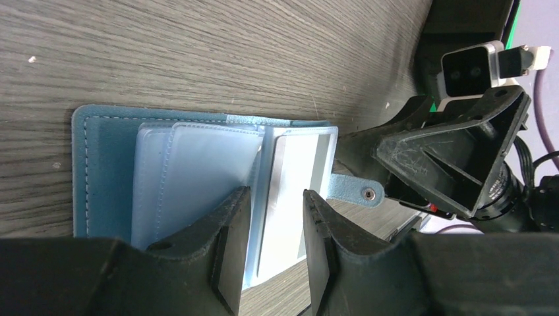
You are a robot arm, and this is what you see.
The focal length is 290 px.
- the point at <155, 63> distance from lens: 10.1 centimetres.
- the point at <529, 182> depth value: 24.1 centimetres.
- 3D distance between the point at <155, 63> and the point at <465, 216>: 19.2 centimetres.
- the point at <173, 37> z distance from camera: 10.3 centimetres.
- estimated depth of the point at <476, 134>: 19.3 centimetres.
- range to the point at <465, 216>: 17.8 centimetres.
- measured depth of the point at <494, 180>: 19.0 centimetres.
- range to the point at <57, 81>: 8.0 centimetres.
